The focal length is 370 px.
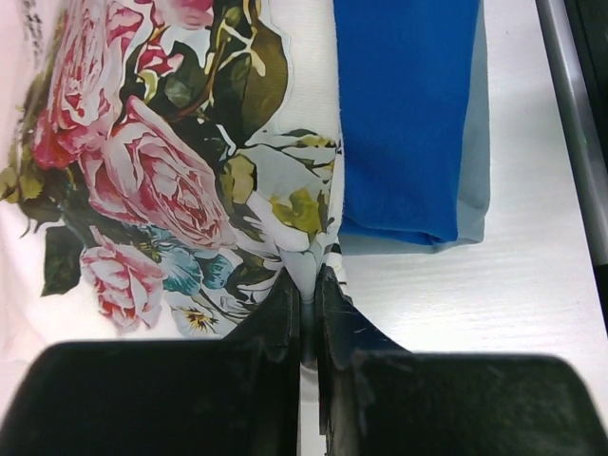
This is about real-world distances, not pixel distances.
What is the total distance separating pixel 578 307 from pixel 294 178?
0.619 ft

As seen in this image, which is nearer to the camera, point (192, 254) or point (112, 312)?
point (192, 254)

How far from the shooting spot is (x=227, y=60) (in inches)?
3.60

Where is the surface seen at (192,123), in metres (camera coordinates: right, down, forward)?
(-0.031, -0.028, 0.100)

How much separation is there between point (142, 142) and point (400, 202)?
0.095 m

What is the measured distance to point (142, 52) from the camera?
10.0cm

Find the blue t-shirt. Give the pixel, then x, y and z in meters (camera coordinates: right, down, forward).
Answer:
(408, 114), at (0.040, -0.046, 0.149)

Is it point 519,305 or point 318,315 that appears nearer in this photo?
point 318,315

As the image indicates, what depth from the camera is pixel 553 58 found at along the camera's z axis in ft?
0.722

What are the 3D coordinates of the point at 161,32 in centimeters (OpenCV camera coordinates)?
(-3.9, -5.1, 9.6)

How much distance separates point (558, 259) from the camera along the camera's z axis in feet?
0.666

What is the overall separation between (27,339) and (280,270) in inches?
6.37

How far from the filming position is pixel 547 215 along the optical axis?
8.15 inches

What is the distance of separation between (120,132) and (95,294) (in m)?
0.096

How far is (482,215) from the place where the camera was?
0.209 meters

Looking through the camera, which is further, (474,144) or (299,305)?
(474,144)

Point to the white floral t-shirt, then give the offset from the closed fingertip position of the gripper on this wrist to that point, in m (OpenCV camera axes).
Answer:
[161,162], offset (-0.047, -0.040, -0.034)

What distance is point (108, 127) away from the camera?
120mm

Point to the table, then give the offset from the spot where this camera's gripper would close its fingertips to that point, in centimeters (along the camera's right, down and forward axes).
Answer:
(455, 304), offset (8.1, 2.3, 5.6)

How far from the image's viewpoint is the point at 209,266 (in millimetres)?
140
